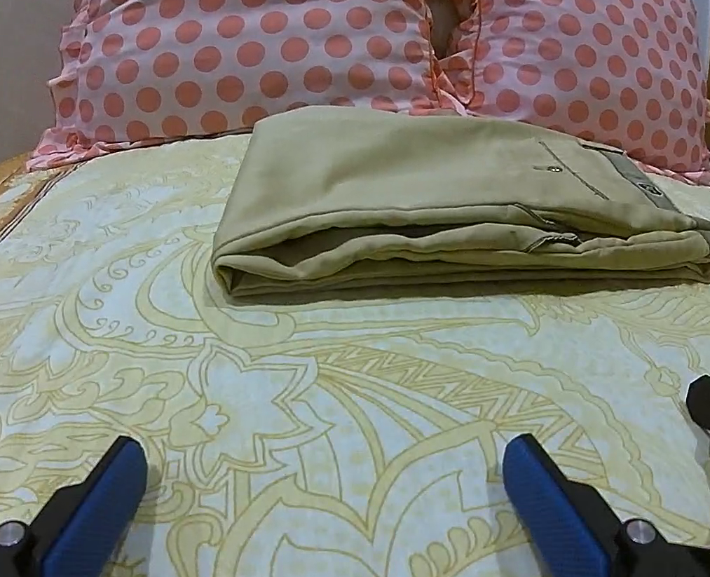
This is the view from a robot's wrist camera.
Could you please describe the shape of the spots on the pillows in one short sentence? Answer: The spots on the pillows are round.
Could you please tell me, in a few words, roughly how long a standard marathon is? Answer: About 42 kilometres
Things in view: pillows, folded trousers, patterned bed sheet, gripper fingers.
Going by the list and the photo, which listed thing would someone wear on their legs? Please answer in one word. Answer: Trousers
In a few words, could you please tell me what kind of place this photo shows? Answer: On top of a bed
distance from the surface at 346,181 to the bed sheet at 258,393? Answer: approximately 14.3 cm
